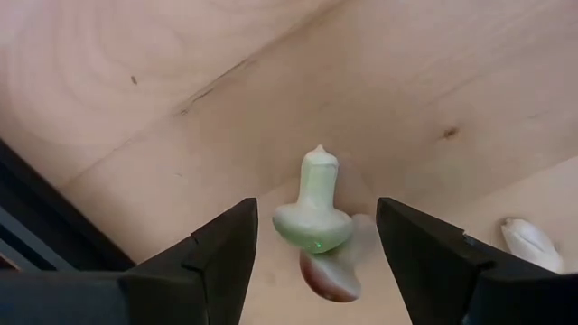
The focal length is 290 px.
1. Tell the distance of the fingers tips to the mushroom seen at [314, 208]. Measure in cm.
The distance from the fingertips to the mushroom seen at [314, 208] is 0.6 centimeters.
